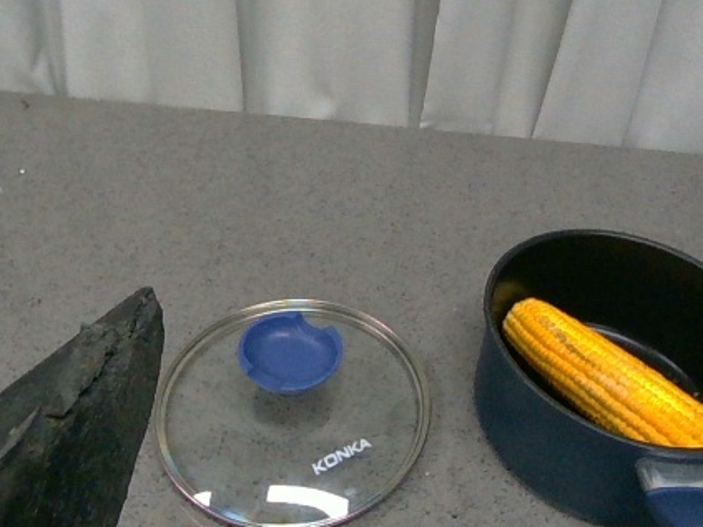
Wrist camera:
**Question:** What move in the plane perpendicular to the gripper's axis makes the tool tip face the corn head-on?
**Answer:** Right by 12.3cm and down by 21.3cm.

**Question:** Work out how far left or right the lid at pixel (291, 414) is from the claw.
**Answer:** Left by 6.0cm.

**Question:** What's the image-vertical offset of the lid at pixel (291, 414) from the gripper's line in the wrist camera?
**Answer:** Down by 25.8cm.

